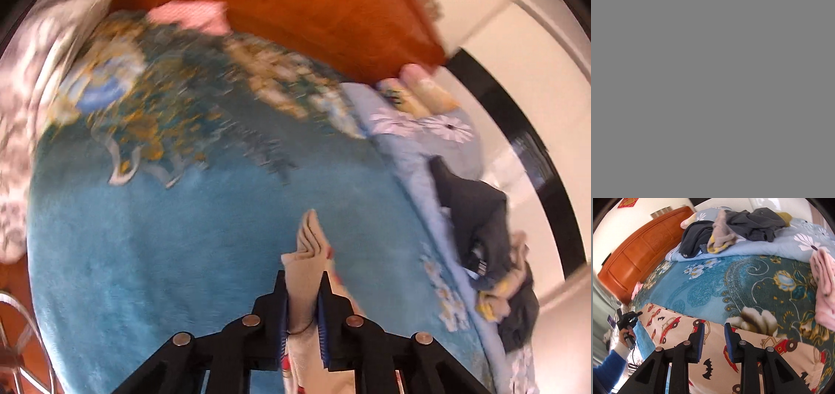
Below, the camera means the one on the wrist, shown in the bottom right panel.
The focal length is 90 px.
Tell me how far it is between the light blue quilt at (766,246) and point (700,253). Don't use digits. Thirty centimetres
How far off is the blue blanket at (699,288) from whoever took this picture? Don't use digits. Thirty-two centimetres
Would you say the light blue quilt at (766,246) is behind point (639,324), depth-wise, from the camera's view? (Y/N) N
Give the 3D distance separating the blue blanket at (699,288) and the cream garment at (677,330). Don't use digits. Sixteen centimetres
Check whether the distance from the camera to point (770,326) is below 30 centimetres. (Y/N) Y
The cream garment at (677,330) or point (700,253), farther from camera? Point (700,253)
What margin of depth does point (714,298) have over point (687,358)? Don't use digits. Nineteen centimetres
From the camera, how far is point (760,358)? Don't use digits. Six centimetres
